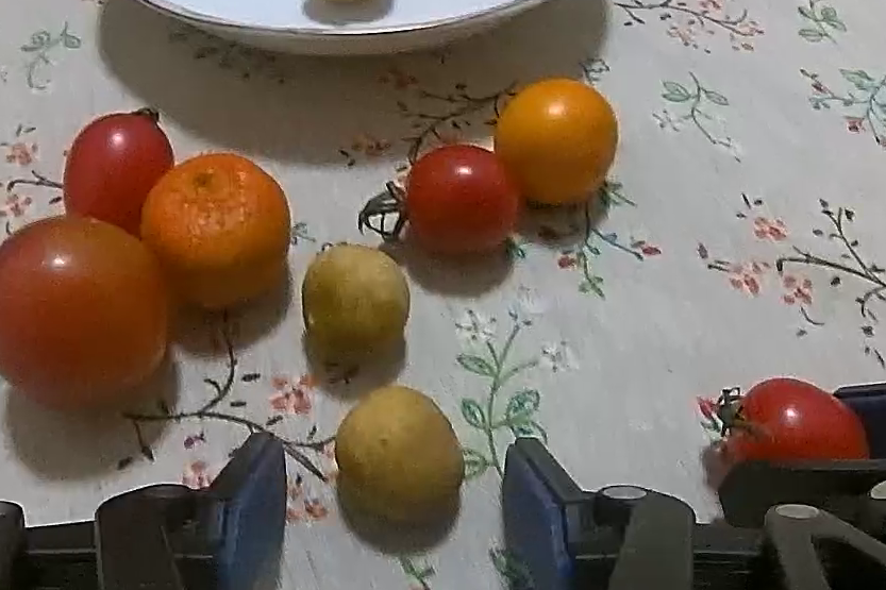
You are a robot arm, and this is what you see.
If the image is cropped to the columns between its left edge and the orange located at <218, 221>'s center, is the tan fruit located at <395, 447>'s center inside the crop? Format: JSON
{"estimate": "no"}
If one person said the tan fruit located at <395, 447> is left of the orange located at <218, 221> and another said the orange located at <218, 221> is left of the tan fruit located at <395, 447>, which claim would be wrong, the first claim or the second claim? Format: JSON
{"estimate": "the first claim"}
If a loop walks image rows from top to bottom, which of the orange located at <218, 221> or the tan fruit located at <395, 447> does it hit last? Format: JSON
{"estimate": "the tan fruit"}
